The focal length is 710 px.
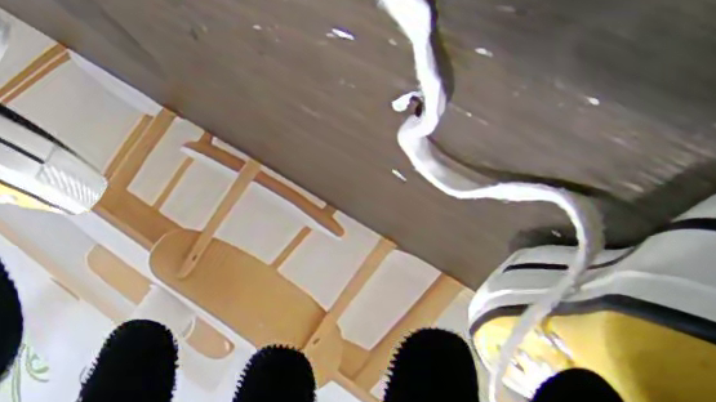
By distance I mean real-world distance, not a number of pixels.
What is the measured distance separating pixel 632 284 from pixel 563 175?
0.06m

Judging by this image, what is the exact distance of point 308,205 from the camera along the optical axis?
0.51 m

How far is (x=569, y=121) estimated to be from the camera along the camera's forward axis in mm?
173

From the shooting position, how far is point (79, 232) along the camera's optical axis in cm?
52.5

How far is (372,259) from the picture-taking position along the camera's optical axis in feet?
1.63

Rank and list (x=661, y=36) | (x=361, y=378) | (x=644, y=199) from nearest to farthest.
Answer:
(x=661, y=36)
(x=644, y=199)
(x=361, y=378)

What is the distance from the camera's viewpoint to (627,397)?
5.62 inches

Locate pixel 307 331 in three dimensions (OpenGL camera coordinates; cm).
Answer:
(-3.6, -9.0, -48.2)

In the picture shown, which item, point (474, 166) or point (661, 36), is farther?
point (474, 166)

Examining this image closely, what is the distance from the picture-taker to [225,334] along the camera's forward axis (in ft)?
1.60

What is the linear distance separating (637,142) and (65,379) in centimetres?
45.2

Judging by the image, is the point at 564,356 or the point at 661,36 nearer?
the point at 661,36

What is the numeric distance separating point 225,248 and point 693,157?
0.39 meters

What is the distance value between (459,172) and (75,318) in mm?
370

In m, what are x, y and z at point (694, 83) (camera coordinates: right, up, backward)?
(0.054, 0.019, -0.133)

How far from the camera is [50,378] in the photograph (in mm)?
493

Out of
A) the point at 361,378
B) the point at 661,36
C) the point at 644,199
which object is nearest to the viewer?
the point at 661,36

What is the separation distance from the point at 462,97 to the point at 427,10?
0.146 ft

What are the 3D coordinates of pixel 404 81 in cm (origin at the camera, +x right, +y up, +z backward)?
(1.2, 3.4, -21.1)

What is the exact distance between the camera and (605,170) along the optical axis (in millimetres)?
186

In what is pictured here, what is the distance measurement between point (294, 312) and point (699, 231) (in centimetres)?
36.1

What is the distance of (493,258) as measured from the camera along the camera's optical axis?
363 millimetres
